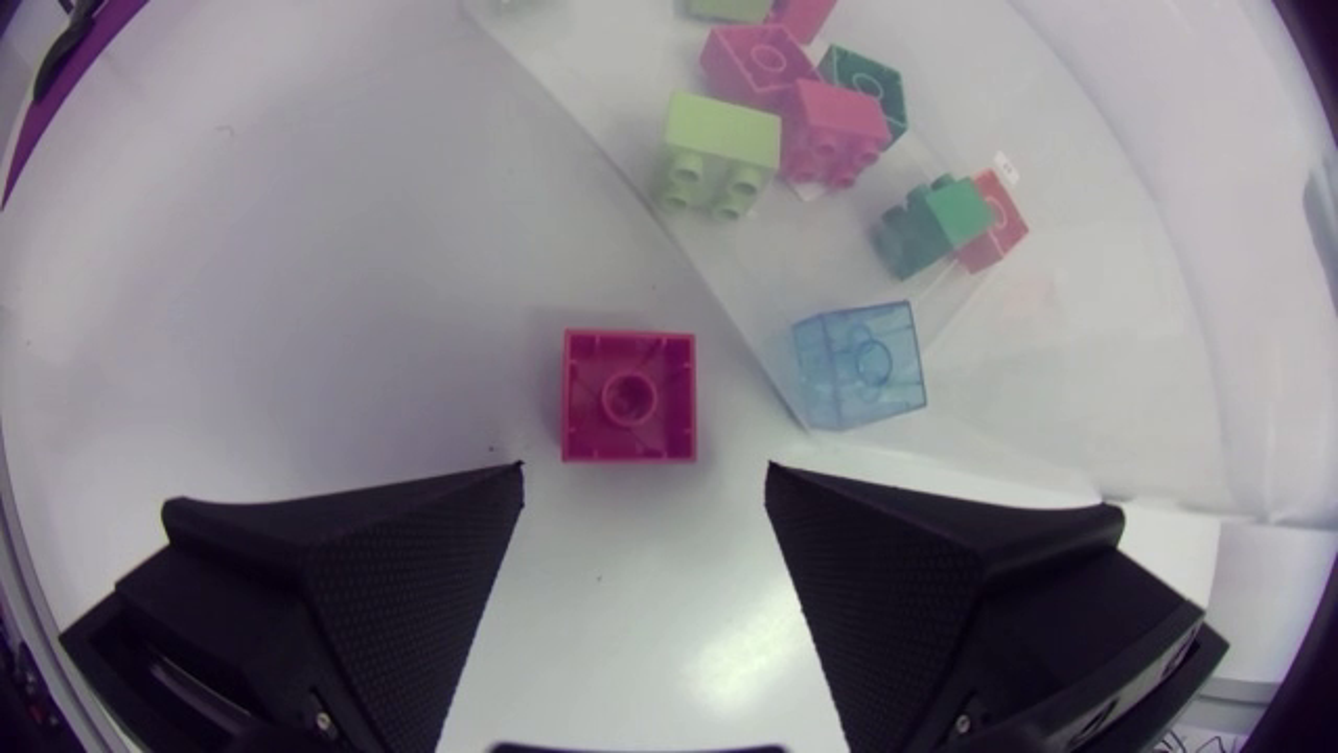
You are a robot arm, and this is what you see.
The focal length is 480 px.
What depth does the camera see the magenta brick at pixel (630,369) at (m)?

The range from the camera to the magenta brick at pixel (630,369) is 0.116 meters.

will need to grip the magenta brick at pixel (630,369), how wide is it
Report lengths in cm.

From the image, the width of the magenta brick at pixel (630,369) is estimated at 3.1 centimeters.

